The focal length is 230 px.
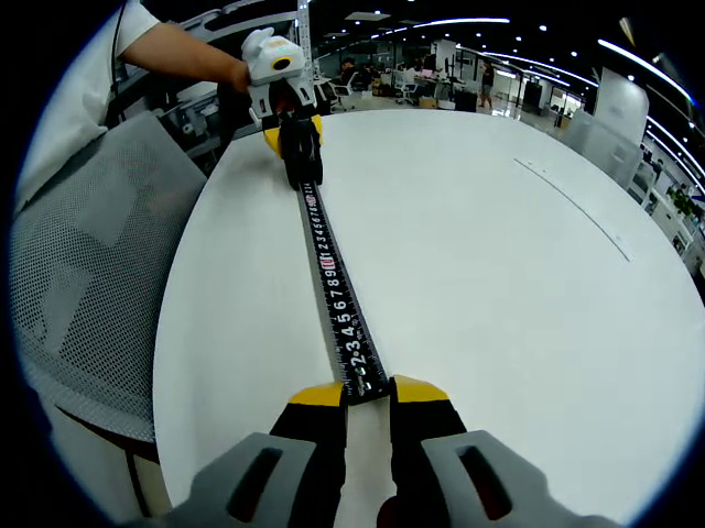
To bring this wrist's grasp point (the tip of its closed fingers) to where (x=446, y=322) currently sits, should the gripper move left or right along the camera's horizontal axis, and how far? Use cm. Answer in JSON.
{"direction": "right", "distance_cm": 5.7}

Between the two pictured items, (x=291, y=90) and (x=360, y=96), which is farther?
(x=360, y=96)

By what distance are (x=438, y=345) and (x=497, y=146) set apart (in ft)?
1.712

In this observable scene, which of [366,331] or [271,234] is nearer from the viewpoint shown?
[366,331]

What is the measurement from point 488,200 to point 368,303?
218 mm

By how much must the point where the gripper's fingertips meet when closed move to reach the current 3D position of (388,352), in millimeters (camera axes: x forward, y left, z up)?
(19, -13, 8)

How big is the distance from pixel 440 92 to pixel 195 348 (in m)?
4.945

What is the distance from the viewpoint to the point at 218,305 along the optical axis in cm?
16.8

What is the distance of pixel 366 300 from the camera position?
0.171m

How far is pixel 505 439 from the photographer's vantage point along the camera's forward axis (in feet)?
0.325

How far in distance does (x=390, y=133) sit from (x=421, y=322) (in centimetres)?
42.6

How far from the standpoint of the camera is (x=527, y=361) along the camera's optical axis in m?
0.133

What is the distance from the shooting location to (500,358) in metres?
0.137

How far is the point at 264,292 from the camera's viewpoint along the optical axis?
0.177 metres

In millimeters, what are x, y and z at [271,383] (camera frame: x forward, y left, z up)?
(131, 58, -73)

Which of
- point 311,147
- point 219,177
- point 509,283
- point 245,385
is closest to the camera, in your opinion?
point 245,385

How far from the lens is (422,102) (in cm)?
339.6

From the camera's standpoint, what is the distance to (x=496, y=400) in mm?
118

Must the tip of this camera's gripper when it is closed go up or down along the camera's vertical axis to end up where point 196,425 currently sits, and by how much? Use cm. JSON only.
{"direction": "down", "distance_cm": 4.5}

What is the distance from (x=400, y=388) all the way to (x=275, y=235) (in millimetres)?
185

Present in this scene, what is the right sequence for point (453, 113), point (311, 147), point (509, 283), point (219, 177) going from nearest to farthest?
point (509, 283)
point (311, 147)
point (219, 177)
point (453, 113)

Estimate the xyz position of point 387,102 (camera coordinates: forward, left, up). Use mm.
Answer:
(3677, -490, 3250)

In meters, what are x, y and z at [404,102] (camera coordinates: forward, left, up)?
(3.704, -0.847, 3.309)

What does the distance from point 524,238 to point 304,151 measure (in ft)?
0.907

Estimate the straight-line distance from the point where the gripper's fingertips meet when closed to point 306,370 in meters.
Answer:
0.041

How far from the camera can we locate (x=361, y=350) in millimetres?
127

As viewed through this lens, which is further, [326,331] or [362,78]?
[362,78]
